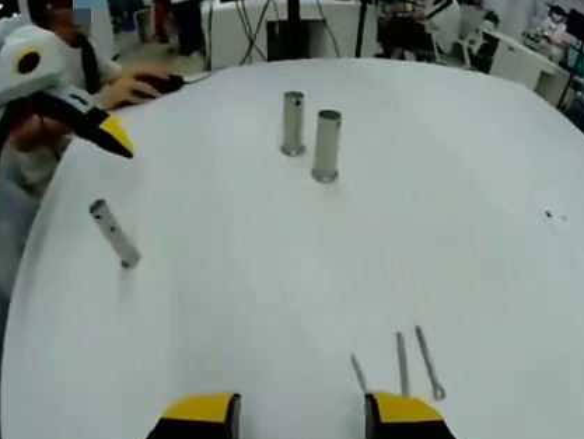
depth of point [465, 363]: 0.16 meters
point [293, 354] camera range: 0.17 meters
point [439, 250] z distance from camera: 0.22 meters
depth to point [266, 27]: 1.69 meters
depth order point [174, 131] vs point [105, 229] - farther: point [174, 131]
